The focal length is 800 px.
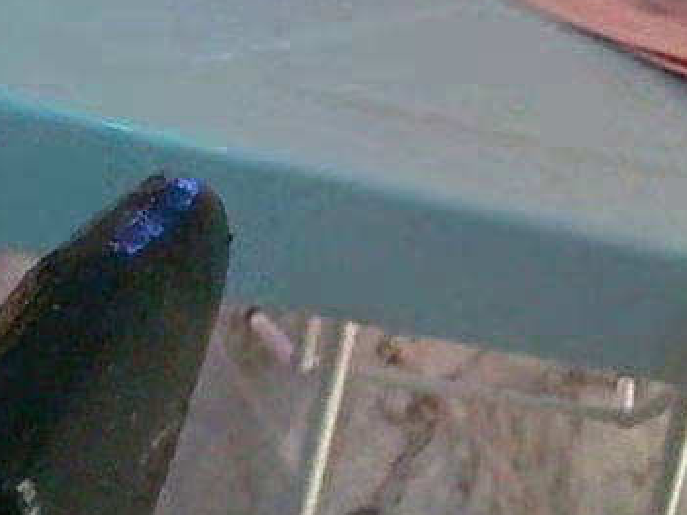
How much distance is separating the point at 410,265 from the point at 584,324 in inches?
1.79

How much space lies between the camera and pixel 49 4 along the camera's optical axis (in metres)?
0.210

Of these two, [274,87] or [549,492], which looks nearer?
[274,87]

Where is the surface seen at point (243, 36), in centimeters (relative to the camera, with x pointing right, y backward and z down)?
(-2.8, -21.7, -6.1)

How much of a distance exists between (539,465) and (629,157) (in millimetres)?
877

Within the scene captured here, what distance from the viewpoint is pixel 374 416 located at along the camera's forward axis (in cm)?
103.3

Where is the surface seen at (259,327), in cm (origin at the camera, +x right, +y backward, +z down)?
(-11.2, -110.9, 9.4)

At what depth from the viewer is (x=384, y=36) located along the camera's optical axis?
0.238 m

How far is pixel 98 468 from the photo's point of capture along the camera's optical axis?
0.232 feet

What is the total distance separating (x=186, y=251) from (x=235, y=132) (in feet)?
0.326

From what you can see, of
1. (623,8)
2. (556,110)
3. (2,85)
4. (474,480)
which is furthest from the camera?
(474,480)

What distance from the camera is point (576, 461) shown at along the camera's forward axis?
1038 mm

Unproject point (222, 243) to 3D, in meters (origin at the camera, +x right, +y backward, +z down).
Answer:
(-0.015, -0.102, -0.002)

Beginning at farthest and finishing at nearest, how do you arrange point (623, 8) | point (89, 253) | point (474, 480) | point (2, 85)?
point (474, 480)
point (623, 8)
point (2, 85)
point (89, 253)

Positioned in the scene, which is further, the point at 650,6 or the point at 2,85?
the point at 650,6

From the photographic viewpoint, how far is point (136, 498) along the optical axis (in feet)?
0.261

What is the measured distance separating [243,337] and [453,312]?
91.6cm

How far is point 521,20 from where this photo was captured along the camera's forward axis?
267 millimetres

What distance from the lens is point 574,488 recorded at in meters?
1.003

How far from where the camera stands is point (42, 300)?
7.3 centimetres

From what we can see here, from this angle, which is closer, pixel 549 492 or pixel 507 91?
pixel 507 91

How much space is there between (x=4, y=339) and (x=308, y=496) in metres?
0.887

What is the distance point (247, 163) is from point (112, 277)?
0.107 meters
